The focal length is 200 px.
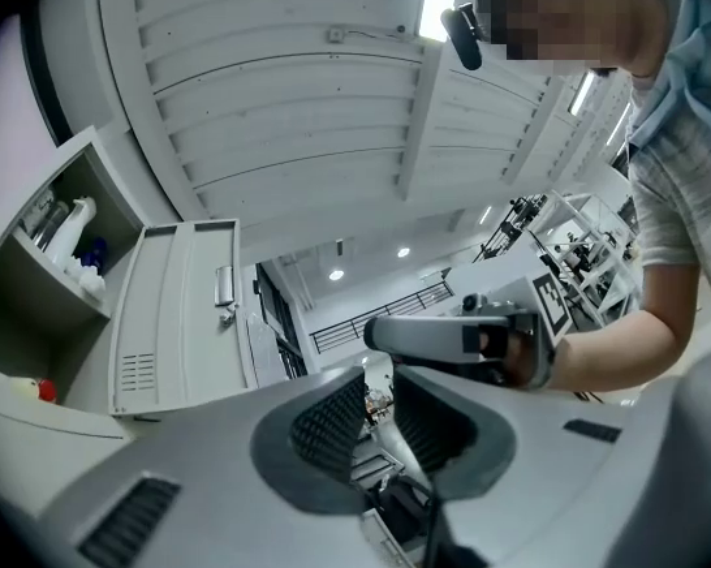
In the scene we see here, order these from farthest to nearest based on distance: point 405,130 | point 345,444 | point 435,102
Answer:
1. point 405,130
2. point 435,102
3. point 345,444

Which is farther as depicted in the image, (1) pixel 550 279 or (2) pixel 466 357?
(1) pixel 550 279

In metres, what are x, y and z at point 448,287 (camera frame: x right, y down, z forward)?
(3.543, 0.147, 6.990)

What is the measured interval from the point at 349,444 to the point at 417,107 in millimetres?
1866

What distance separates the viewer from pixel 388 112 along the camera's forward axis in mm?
1191

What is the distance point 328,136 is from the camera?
4.054 ft

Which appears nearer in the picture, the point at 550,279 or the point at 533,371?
the point at 533,371

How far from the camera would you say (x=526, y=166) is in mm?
1930

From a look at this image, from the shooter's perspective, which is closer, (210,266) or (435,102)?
(210,266)

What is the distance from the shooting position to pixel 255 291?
2444 mm

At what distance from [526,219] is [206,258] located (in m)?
7.538

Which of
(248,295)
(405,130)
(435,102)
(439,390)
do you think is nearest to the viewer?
(439,390)

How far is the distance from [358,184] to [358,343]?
5.332 m

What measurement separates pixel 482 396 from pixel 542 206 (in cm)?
727.0

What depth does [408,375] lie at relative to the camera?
0.294 ft

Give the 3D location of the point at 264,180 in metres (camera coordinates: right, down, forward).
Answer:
(-0.709, -0.783, 1.346)

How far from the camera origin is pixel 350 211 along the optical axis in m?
1.762

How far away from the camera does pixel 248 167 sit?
47.78 inches

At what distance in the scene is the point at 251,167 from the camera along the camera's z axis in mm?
1228

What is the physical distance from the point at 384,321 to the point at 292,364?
4.479 metres

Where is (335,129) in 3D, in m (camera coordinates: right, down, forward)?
(-0.171, -1.123, 1.207)

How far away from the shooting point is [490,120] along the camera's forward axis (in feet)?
4.587

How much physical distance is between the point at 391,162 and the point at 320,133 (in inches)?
27.35
